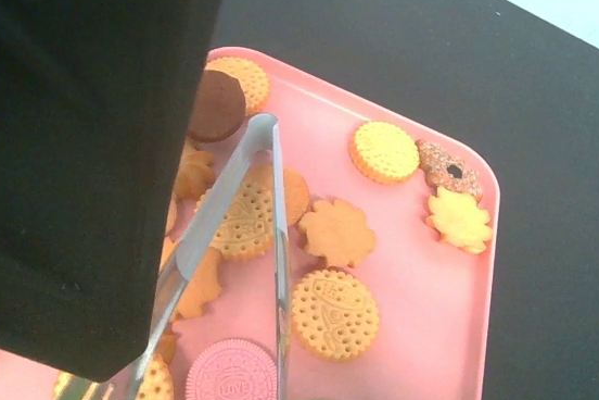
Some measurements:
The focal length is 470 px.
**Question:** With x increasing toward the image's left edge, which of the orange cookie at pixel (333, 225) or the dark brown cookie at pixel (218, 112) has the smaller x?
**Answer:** The orange cookie.

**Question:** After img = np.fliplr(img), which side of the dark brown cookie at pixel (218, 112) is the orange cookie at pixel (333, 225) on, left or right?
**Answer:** Left.

